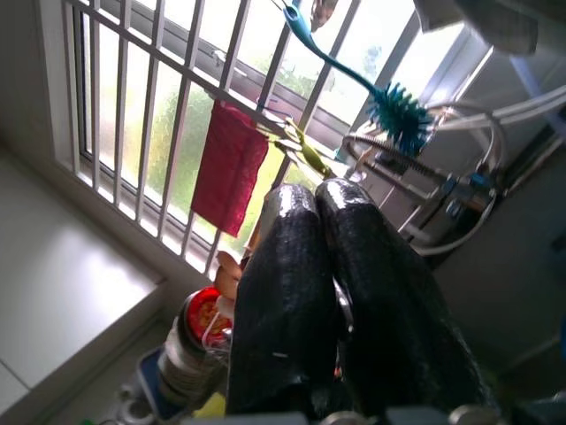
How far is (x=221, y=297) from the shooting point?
901mm

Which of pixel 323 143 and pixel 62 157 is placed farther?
pixel 62 157

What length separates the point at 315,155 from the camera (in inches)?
26.60

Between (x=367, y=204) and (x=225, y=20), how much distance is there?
0.82m

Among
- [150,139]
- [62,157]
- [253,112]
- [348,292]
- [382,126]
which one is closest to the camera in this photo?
[348,292]

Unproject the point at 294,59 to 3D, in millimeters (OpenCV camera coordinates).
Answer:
(20, -298, 727)

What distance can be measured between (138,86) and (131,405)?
950mm

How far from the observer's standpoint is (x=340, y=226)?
6.9 cm

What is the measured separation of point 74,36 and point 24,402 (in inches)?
38.67

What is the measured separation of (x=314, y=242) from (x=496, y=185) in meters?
0.41

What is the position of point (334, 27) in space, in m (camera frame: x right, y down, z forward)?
(0.091, -0.321, 0.641)

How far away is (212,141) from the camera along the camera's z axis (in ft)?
2.82

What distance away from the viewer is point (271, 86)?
29.14 inches

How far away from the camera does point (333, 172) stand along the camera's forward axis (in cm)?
65.9

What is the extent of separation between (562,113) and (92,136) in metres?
1.15

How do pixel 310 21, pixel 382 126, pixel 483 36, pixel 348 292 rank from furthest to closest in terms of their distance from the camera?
pixel 310 21 > pixel 382 126 > pixel 483 36 > pixel 348 292

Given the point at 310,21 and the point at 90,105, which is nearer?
the point at 310,21

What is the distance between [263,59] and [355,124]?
258mm

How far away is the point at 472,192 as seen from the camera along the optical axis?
41.1 cm

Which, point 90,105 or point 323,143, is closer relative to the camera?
point 323,143

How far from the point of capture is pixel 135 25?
2.881ft

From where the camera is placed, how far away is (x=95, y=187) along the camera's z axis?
1.17m

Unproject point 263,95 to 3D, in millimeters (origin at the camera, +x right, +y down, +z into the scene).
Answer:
(-45, -235, 757)
